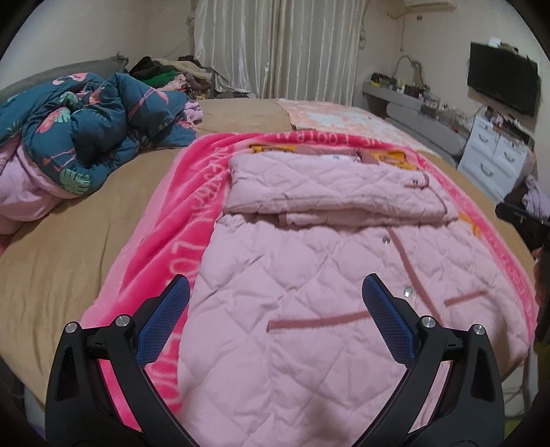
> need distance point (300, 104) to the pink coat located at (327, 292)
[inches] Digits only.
58.7
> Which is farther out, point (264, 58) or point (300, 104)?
point (264, 58)
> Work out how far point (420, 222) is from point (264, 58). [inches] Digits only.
101.2
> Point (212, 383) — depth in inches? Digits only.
5.5
